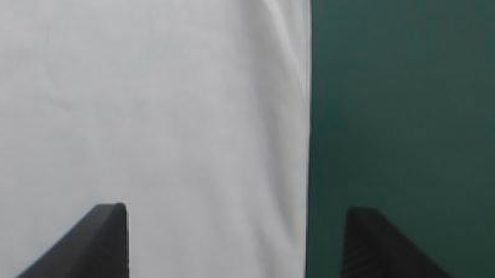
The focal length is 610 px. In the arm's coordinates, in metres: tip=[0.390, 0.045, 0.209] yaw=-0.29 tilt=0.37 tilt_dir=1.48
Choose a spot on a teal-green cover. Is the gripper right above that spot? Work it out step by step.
Teal-green cover: pixel (475, 132)
Going straight down, the gripper lands at: (253, 167)
Error right in the image ≈ 0.088 m
Error up in the image ≈ 0.017 m
Image right, in the arm's axes = (cos(yaw), sin(yaw)) = (cos(-0.29), sin(-0.29)) = (0.958, -0.286)
Image up, in the arm's axes = (-sin(yaw), cos(yaw)) = (0.286, 0.958)
Move = error right * image right + error up * image up = 0.088 * (0.958, -0.286) + 0.017 * (0.286, 0.958) = (0.089, -0.009) m
Target = tip + move = (0.390, 0.045) + (0.089, -0.009) = (0.479, 0.036) m
Length of the move = sqrt(0.089^2 + (-0.009)^2) = 0.089 m
Lined up (within 0.02 m)? 0.089 >= 0.02, so no
